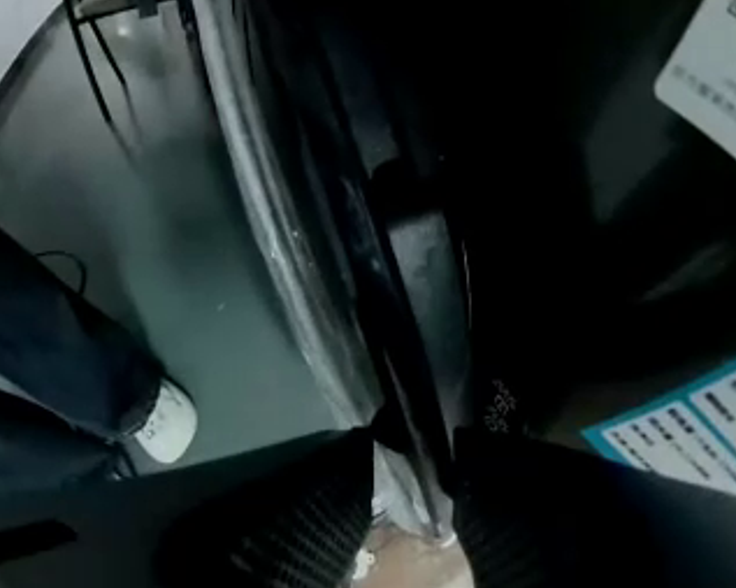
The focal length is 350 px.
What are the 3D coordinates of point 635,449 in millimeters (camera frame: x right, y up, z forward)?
(70, -44, 74)

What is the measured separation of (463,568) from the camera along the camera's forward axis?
1.726ft

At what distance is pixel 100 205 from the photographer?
882 millimetres

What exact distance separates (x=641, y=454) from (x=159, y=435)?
69.9 cm

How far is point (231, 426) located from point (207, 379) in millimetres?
103

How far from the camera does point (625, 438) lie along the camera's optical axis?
0.075 meters

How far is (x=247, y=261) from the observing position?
84.5cm

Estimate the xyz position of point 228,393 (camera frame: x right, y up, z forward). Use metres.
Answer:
(-0.273, -0.196, 0.668)

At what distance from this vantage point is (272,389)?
68.4 cm

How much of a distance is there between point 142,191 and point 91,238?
0.688 feet

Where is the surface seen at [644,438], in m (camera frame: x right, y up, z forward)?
(0.068, -0.038, 0.069)

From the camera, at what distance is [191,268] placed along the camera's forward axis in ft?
2.674

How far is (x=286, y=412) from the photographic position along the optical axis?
667mm

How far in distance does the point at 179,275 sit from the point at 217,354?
24.0 centimetres

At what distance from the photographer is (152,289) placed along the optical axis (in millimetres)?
767

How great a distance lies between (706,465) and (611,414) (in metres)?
0.028

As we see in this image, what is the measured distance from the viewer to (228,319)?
753 millimetres
